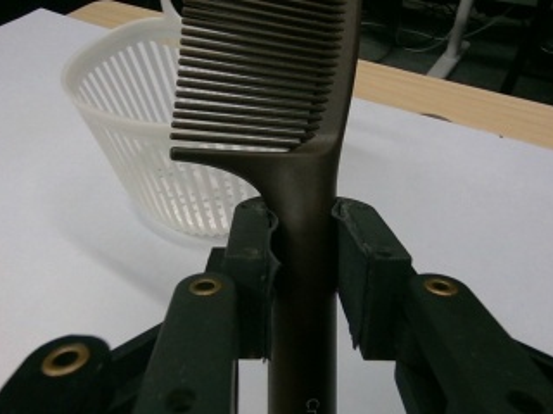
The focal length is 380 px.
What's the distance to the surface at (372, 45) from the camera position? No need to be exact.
Maybe 159 centimetres.
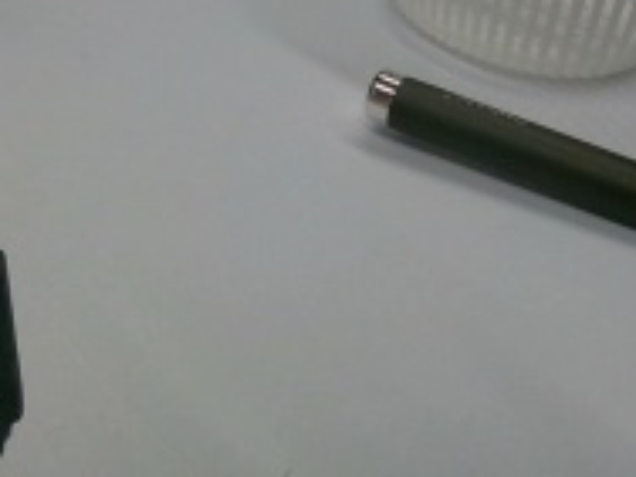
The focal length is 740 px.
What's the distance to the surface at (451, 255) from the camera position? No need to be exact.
Maybe 22 centimetres.
